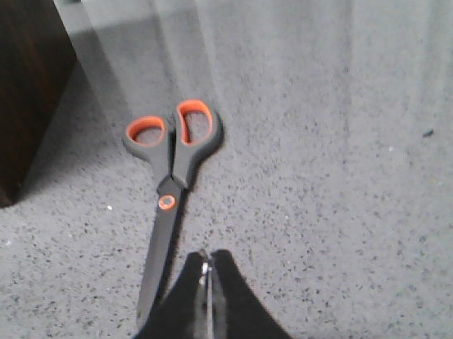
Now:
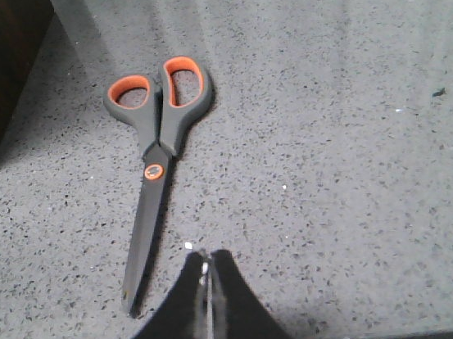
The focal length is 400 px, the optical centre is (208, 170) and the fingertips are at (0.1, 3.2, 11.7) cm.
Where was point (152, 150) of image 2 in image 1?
[166, 182]
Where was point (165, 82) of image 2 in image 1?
[178, 122]
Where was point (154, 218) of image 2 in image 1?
[166, 244]
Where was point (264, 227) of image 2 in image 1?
[267, 253]
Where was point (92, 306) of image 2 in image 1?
[108, 325]
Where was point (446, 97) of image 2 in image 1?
[435, 137]
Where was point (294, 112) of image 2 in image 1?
[296, 150]
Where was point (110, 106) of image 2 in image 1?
[128, 144]
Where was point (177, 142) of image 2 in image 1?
[188, 175]
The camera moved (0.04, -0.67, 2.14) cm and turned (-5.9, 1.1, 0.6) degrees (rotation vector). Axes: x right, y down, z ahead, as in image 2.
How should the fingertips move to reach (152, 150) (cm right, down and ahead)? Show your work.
Same point in image 1: (166, 182)
Lens distortion: small
With the camera's turn undone = (166, 182) rotated by (5.9, -1.1, -0.6) degrees = (158, 141)
Parallax in y = 141 - 150 = -9 px, too small to triangulate
Depth by eye ≈ 24.6 cm
Right of the camera = (x - centre x) × depth / focal length = (152 - 208) × 24.6 / 400 = -3.4 cm
Down from the camera = (y - centre y) × depth / focal length = (150 - 170) × 24.6 / 400 = -1.2 cm
Offset = (right, down, depth) - fingertips = (-3.4, -1.2, 24.6) - (0.1, 3.2, 11.7) = (-3.5, -4.4, 12.9) cm
Between the fingers? no
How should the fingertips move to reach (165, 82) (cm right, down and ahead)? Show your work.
Same point in image 1: (178, 122)
Lens distortion: small
With the camera's turn undone = (178, 122) rotated by (5.9, -1.1, -0.6) degrees = (169, 80)
Parallax in x = 169 - 165 = 4 px, too small to triangulate
Depth by eye ≈ 29.3 cm
Right of the camera = (x - centre x) × depth / focal length = (165 - 208) × 29.3 / 400 = -3.1 cm
Down from the camera = (y - centre y) × depth / focal length = (82 - 170) × 29.3 / 400 = -6.4 cm
Offset = (right, down, depth) - fingertips = (-3.1, -6.4, 29.3) - (0.1, 3.2, 11.7) = (-3.2, -9.6, 17.6) cm
Between the fingers? no
